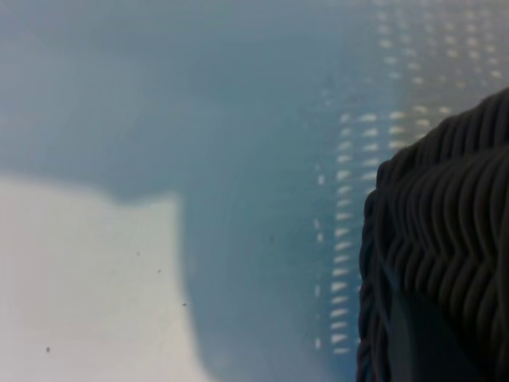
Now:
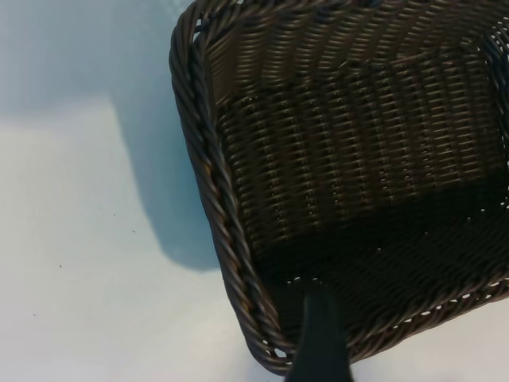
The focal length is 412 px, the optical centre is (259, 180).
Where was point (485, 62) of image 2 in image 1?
out of view
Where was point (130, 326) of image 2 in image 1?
out of view
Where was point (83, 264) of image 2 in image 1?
out of view
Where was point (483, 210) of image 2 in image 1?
out of view
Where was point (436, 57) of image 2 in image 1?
out of view
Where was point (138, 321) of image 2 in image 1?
out of view
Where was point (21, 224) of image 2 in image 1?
out of view
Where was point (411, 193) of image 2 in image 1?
out of view
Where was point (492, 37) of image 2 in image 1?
out of view
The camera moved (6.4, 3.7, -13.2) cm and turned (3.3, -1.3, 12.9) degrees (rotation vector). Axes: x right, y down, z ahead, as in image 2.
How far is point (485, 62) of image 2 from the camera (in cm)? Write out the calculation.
Match in image 1: out of view, so can't triangulate
Estimated depth ≈ 19.1 cm
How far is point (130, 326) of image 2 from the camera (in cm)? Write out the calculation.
Match in image 1: out of view, so can't triangulate
Estimated depth ≈ 16.2 cm
